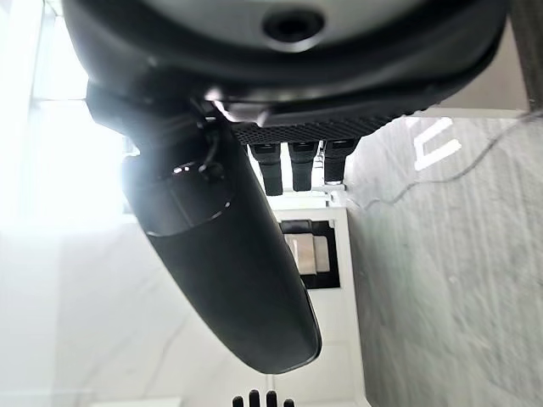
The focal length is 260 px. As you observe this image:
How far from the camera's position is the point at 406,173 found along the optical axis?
1.238 meters

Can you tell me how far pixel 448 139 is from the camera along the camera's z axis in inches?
37.94

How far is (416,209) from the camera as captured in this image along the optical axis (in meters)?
1.184

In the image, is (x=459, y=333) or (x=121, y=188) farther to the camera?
(x=459, y=333)

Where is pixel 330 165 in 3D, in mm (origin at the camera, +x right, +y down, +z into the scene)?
(40, -32, 171)

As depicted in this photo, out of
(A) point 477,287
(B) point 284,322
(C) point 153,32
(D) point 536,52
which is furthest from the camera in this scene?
(A) point 477,287

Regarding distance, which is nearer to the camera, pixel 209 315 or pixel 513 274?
pixel 209 315

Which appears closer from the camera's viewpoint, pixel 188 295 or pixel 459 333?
pixel 188 295

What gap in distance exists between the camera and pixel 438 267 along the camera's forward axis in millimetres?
1070

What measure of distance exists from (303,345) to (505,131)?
99.5 cm

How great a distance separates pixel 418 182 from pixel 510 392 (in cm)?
79.6

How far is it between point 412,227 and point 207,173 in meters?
1.356

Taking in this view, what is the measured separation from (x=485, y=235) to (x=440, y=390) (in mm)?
734

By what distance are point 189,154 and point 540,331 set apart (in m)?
1.036

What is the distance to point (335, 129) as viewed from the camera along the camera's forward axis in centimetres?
9.3

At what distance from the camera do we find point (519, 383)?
74.4 centimetres

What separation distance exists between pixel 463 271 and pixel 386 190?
601mm

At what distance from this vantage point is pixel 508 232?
0.764 m

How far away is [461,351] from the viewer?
0.969 m

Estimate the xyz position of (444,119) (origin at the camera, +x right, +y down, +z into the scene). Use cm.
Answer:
(65.6, -35.7, 97.1)

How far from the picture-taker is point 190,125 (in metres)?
0.060

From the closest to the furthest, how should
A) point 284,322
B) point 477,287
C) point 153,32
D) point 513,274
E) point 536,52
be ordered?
point 153,32 < point 284,322 < point 536,52 < point 513,274 < point 477,287

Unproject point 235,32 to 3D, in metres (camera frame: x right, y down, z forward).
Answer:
(-0.007, -0.037, 0.052)
